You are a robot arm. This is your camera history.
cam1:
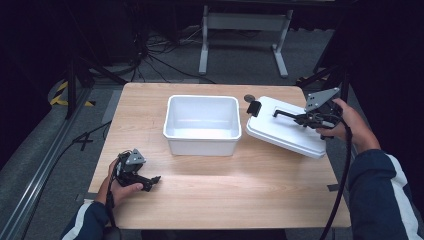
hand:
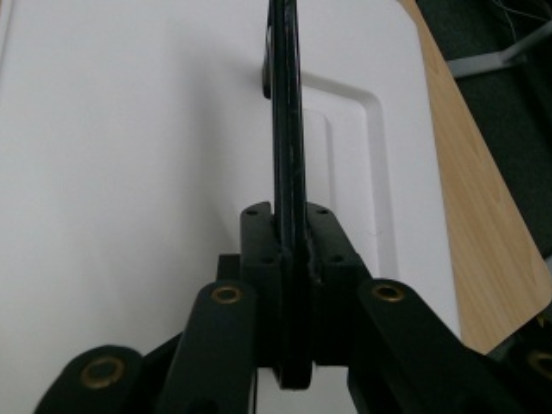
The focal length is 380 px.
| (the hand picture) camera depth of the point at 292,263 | 3.5in |
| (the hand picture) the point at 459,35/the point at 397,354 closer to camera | the point at 397,354 |
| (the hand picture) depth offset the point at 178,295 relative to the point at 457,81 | -48.6in |
